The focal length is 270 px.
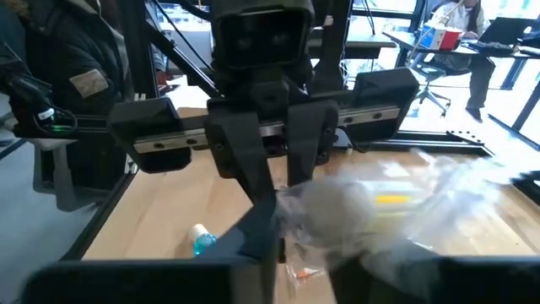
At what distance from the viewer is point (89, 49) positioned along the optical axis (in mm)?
821

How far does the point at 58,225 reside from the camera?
1337 millimetres

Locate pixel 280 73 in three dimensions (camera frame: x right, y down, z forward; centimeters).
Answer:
(0.3, -4.9, 17.1)

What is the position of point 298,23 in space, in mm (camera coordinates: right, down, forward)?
(12, -69, 146)

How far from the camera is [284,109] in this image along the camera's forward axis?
0.171m

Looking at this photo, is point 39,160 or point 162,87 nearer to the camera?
point 162,87

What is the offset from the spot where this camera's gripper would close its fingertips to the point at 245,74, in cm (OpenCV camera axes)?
(-2.9, -6.6, 5.9)

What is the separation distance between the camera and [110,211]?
0.401m

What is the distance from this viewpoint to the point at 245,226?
0.072 metres

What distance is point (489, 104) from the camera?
3114 millimetres

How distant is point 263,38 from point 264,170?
72mm

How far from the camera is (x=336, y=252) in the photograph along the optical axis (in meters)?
0.079

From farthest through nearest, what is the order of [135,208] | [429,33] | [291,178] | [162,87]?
1. [429,33]
2. [162,87]
3. [135,208]
4. [291,178]

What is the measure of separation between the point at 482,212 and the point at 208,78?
21.35 inches

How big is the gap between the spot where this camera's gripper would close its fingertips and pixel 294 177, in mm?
35

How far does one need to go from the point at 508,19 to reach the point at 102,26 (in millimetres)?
2847

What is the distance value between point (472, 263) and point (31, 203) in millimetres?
1961

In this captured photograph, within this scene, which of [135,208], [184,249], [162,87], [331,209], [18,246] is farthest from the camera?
[18,246]

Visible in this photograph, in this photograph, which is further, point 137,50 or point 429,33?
point 429,33

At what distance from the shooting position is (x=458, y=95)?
3.053m

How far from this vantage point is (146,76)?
1.617 ft

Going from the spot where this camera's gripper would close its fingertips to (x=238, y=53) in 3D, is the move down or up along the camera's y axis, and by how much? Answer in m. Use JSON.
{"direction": "up", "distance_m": 0.074}

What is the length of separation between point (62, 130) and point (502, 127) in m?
3.588

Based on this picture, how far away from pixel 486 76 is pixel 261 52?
3225 millimetres

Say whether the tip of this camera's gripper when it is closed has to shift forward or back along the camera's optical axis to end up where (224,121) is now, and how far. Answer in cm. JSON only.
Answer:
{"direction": "forward", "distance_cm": 4.5}

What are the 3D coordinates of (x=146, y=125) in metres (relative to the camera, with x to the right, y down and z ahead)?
(-0.079, -0.016, 0.166)
